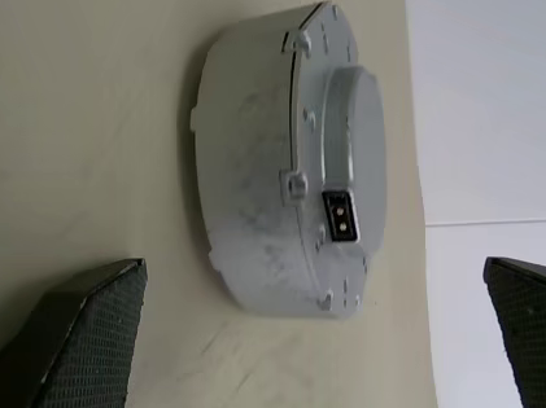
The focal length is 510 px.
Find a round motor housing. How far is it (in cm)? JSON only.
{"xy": [287, 121], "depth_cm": 10.6}
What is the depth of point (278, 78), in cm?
11.0
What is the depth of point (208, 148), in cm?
11.4
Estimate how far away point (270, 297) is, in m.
0.13
